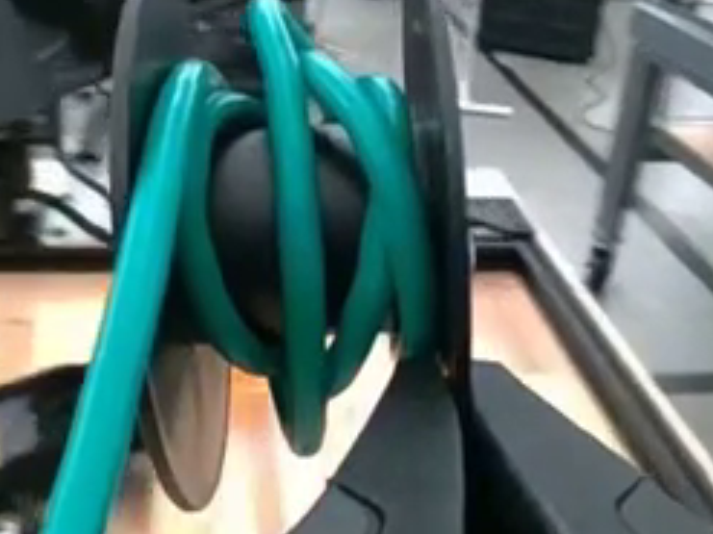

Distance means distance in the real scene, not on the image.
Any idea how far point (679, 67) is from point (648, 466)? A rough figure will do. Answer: 163 centimeters
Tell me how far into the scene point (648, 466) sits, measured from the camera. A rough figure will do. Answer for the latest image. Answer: 50 centimeters
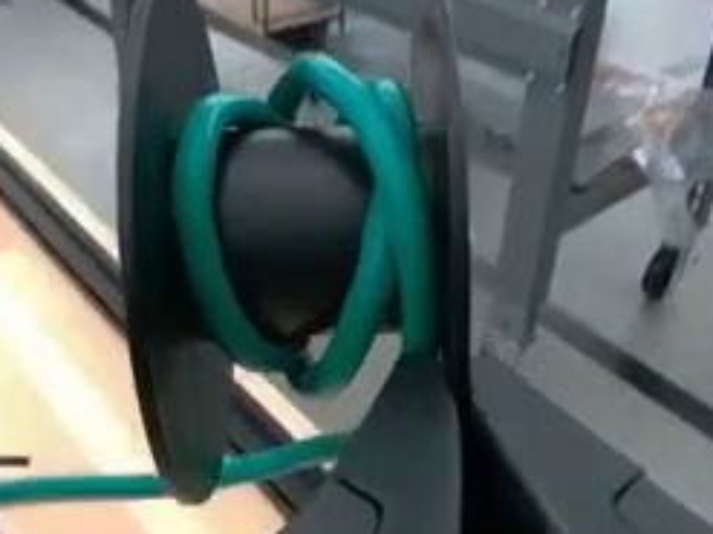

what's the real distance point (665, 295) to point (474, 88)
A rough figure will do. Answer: 72 centimeters
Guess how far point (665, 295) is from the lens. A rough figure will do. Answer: 202 centimeters
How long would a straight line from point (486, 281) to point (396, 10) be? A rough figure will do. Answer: 73 centimeters
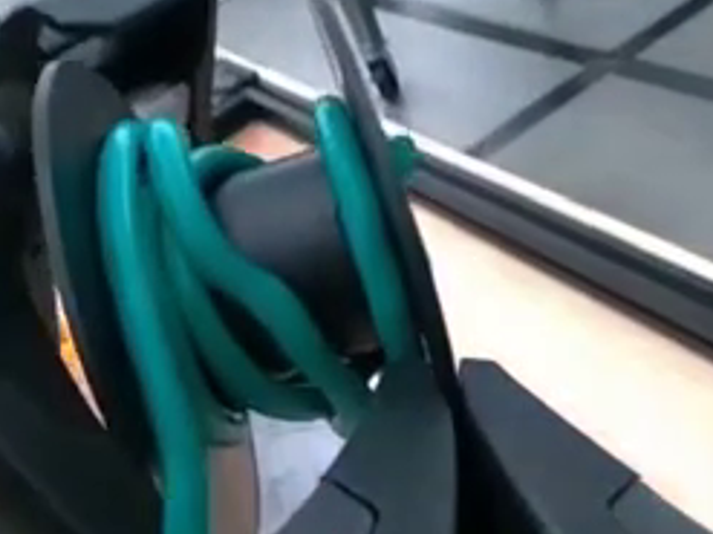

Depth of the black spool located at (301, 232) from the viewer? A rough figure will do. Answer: 11 centimeters
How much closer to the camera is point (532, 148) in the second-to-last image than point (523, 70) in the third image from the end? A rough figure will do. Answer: 276 centimeters
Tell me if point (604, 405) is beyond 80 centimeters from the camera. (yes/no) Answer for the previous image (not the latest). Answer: yes
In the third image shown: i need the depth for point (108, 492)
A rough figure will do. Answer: 12 centimeters
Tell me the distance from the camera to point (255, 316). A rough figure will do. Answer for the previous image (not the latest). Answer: 13 centimeters
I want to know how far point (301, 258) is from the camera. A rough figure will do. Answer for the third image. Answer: 11 centimeters
